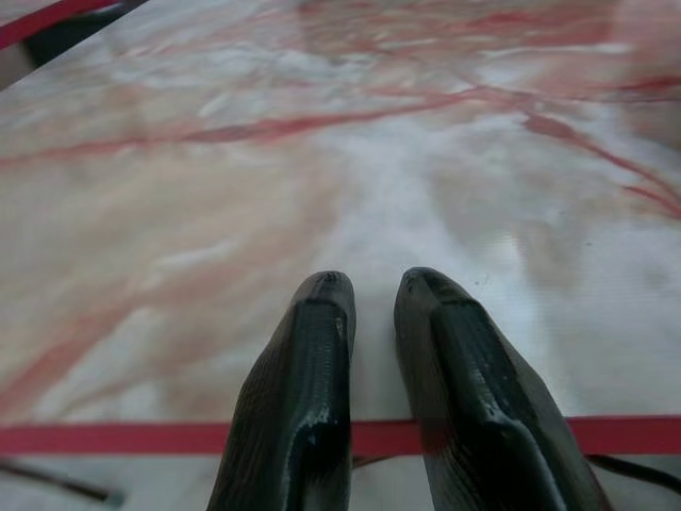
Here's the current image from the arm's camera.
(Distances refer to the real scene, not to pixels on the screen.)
Measure how far point (651,251) and point (586,322) are from each other. A rough figure will do. Write numbers in words. four centimetres
how far away is point (515,115) from the camera in this shot
A rough figure will do. Write numbers in words. nineteen centimetres
Depth of point (367,220) from the viewer? A rough figure will do. Write numbers in words. fourteen centimetres
Estimate depth: point (586,322). A rough figure will do. Write numbers in words. ten centimetres
Of point (258,308) and point (11,275), which sits deeper in the scene? point (11,275)
